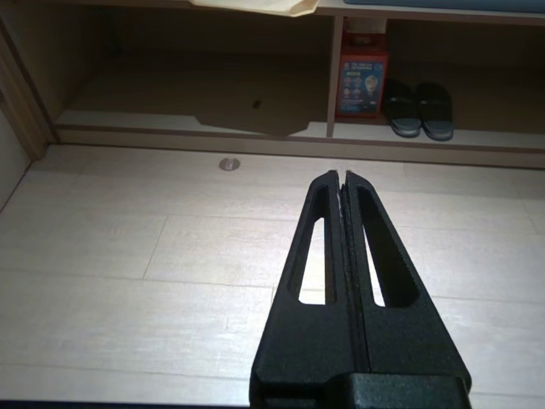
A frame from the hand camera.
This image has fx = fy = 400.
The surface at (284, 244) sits 95.5 cm from the camera.
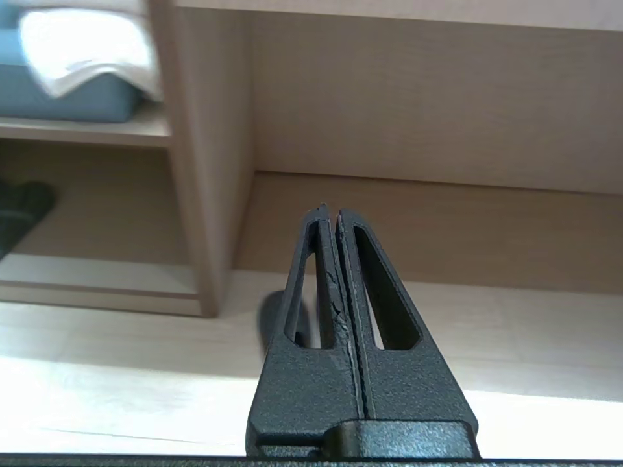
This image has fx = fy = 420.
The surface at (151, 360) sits 79.5 cm from the camera.
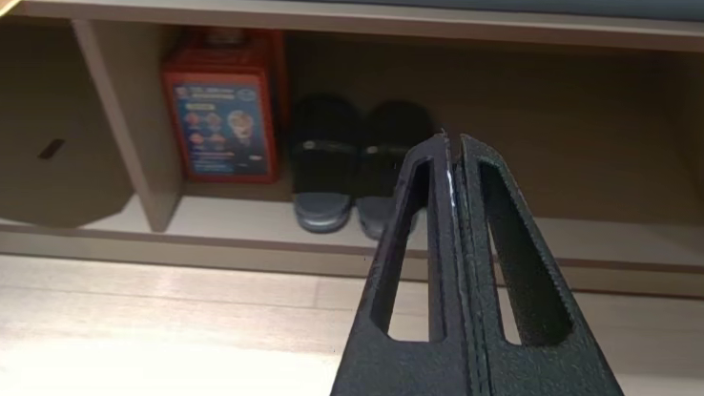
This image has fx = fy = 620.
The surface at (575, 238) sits 85.6 cm from the camera.
